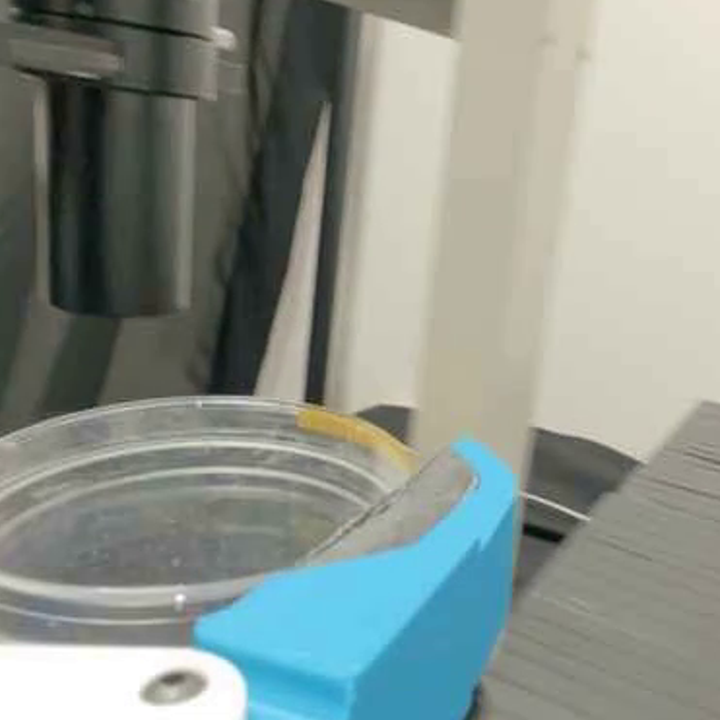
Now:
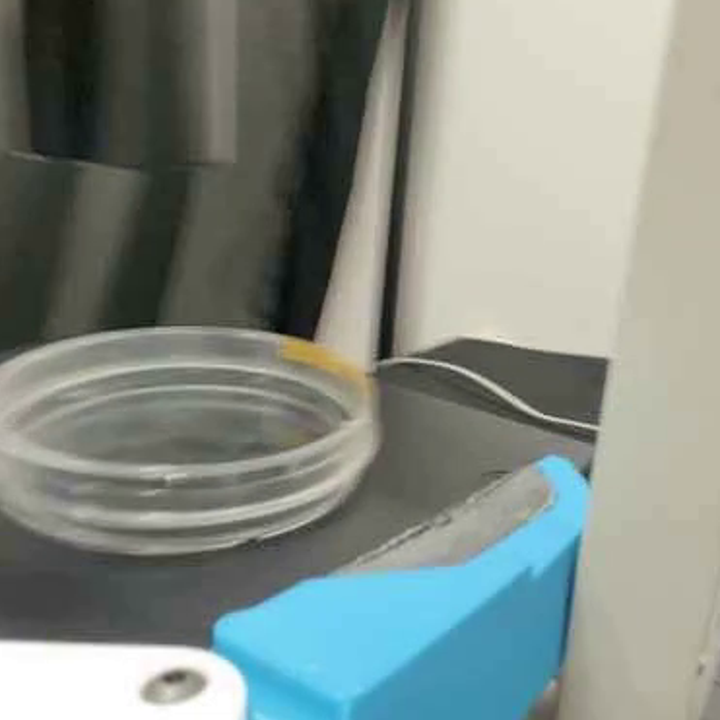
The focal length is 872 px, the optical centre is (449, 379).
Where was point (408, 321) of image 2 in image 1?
[337, 388]
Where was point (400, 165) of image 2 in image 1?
[327, 250]
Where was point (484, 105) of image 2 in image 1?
[401, 200]
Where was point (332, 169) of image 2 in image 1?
[266, 253]
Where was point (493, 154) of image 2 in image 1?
[409, 242]
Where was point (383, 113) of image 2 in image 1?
[312, 204]
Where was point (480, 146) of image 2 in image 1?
[398, 235]
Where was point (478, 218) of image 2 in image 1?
[396, 297]
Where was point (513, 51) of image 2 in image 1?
[425, 156]
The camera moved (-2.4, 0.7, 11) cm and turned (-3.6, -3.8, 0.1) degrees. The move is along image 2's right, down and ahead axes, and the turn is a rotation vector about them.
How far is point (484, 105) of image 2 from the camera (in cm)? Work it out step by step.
Same point in image 1: (401, 200)
Lens distortion: small
Without the rotation = (401, 200) rotated by (3.6, 3.8, -0.1) degrees = (458, 142)
Parallax in y = 142 − 105 = 37 px
Pixels from centre = 142 − 379 = -237 px
Depth = (focal length × move down − pixels from centre × move ahead) ÷ parallax = (872 × 0.7 − (-237) × 11) ÷ 37 = (610.4 − (-2607)) ÷ 37 = 3217.4 ÷ 37 = 87.0 cm
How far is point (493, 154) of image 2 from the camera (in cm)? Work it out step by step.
Same point in image 1: (409, 242)
Lens distortion: small
Without the rotation = (409, 242) rotated by (3.6, 3.8, -0.1) degrees = (466, 185)
Parallax in y = 185 − 154 = 31 px
Pixels from centre = 185 − 379 = -194 px
Depth = (focal length × move down − pixels from centre × move ahead) ÷ parallax = (872 × 0.7 − (-194) × 11) ÷ 31 = (610.4 − (-2134)) ÷ 31 = 2744.4 ÷ 31 = 88.5 cm
